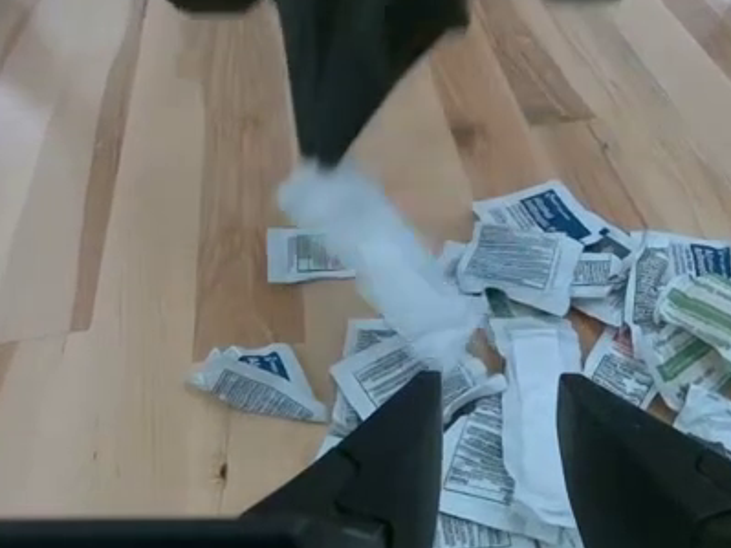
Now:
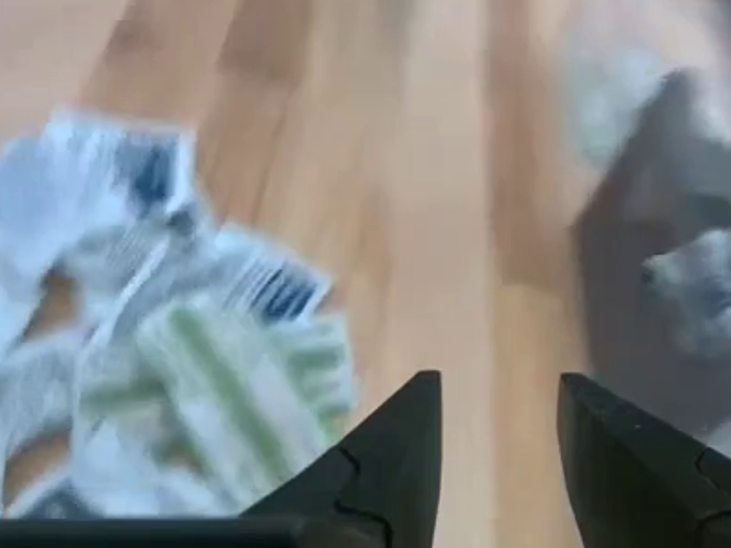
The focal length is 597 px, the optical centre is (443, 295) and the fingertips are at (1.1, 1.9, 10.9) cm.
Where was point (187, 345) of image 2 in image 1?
[693, 314]
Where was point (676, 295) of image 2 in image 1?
out of view
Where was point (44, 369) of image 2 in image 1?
[609, 367]
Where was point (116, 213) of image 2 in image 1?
[574, 253]
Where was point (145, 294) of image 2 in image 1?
[639, 293]
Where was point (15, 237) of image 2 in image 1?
[536, 292]
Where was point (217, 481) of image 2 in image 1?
out of view
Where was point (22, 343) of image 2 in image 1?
[585, 356]
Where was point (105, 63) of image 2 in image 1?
[466, 160]
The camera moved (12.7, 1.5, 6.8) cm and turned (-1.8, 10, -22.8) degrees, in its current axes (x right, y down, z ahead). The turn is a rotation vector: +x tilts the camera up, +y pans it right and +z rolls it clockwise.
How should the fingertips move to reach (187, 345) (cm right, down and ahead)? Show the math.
Match in image 1: (693, 314)
Lens distortion: small
With the camera's turn undone = (693, 314) rotated by (1.8, -10, 22.8) degrees = (558, 366)
Shift in x = 558 - 187 = 371 px
Pixels from centre = 558 - 443 = 115 px
Depth = (focal length * move right - pixels from centre * move ahead) / shift = (597 * 12.7 - 115 * 6.8) / 371 = (7581.9 - 782) / 371 = 6799.9 / 371 = 18.3 cm
Right of the camera = (x - centre x) * depth / focal length = (187 - 443) * 18.3 / 597 = -7.8 cm
Down from the camera = (y - centre y) * depth / focal length = (345 - 295) * 18.3 / 597 = 1.5 cm
From the fingertips = (right, down, depth) - fingertips = (-7.8, 1.5, 18.3) - (1.1, 1.9, 10.9) = (-8.9, -0.4, 7.4) cm
Between the fingers? no
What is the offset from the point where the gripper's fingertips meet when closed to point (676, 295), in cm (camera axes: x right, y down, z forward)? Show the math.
Match in image 1: out of view, so can't triangulate
Depth by eye: about 27.6 cm
Right of the camera = (x - centre x) * depth / focal length = (676 - 443) * 27.6 / 597 = 10.8 cm
Down from the camera = (y - centre y) * depth / focal length = (295 - 295) * 27.6 / 597 = 0.0 cm
From the fingertips = (right, down, depth) - fingertips = (10.8, 0.0, 27.6) - (1.1, 1.9, 10.9) = (9.7, -1.9, 16.7) cm
Between the fingers? no
